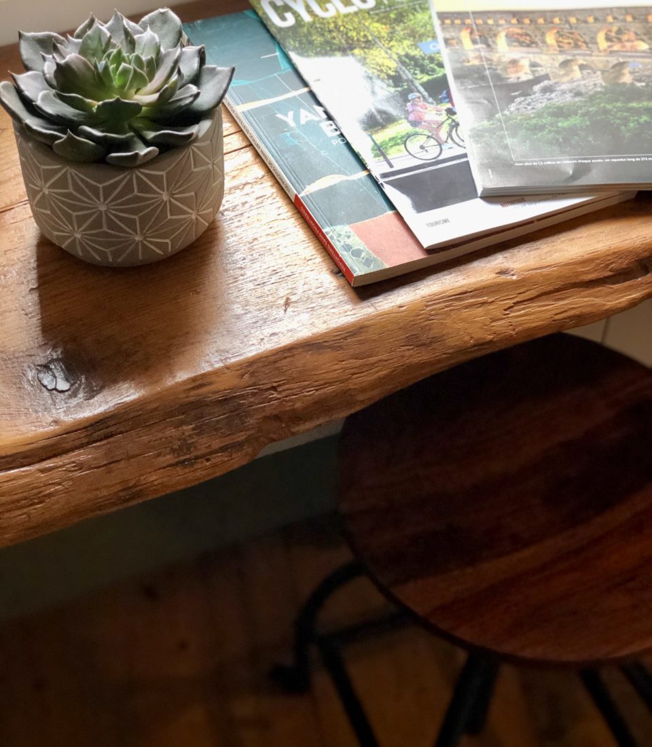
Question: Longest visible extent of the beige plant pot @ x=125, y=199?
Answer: 11.0 centimeters or so.

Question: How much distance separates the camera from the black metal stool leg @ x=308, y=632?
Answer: I'd estimate 109.6 centimeters.

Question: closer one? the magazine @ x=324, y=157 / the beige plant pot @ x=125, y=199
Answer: The beige plant pot is closest.

